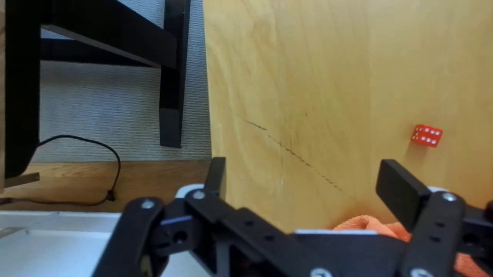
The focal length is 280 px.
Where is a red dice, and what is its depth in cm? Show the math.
Location: (427, 135)
Edge pixels: (423, 145), (430, 125)
Span in the image = sqrt((430 - 423)**2 + (145 - 125)**2) = 21 px
Physical span ~ 1.7 cm
Distance from the camera = focal length * physical span / span in the image = 280 * 1.7 / 21 = 22.7 cm
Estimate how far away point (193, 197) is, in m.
0.113
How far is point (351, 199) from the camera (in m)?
0.253
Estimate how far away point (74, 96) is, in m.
1.143
